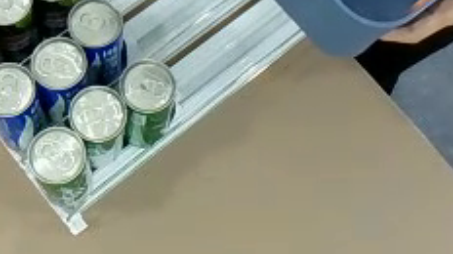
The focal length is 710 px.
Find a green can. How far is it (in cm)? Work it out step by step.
Position in the image: (149, 88)
Opposite edges: (125, 103), (174, 103)
Size in the image = 174 - 125 = 49 px
Physical size ≈ 4.4 cm
Depth = focal length · physical size / size in the image = 710 · 4.4 / 49 = 63.8 cm
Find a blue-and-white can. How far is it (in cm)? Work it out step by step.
Position in the image: (59, 63)
Opposite edges: (36, 82), (84, 82)
Size in the image = 84 - 36 = 48 px
Physical size ≈ 4.4 cm
Depth = focal length · physical size / size in the image = 710 · 4.4 / 48 = 65.1 cm
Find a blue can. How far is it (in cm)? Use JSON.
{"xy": [6, 92], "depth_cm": 61.9}
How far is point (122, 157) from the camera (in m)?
0.747
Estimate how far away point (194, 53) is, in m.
0.794
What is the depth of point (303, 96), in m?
0.792
